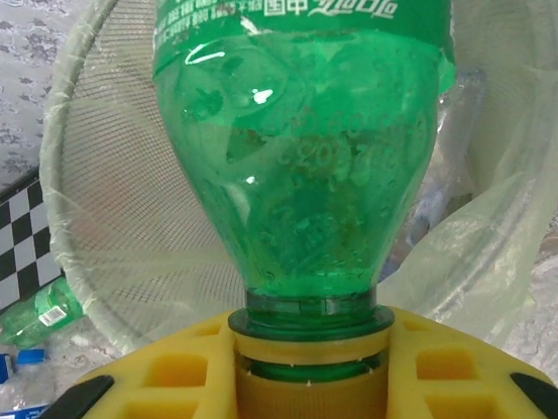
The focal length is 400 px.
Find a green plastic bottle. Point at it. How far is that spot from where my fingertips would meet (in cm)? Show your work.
Where the fingertips would meet: at (310, 331), depth ≈ 9.3 cm
Green plastic bottle: at (306, 65), depth ≈ 6.5 cm
Forward = object depth - fingertip depth = 6.5 - 9.3 = -2.8 cm
Right of the fingertips ≈ -0.1 cm
Down from the fingertips ≈ -5.5 cm
Distance = √(forward² + right² + down²) = √((-2.8)² + (-0.1)² + (-5.5)²) = 6.2 cm
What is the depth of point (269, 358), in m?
0.07
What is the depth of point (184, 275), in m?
0.25
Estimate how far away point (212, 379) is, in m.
0.06
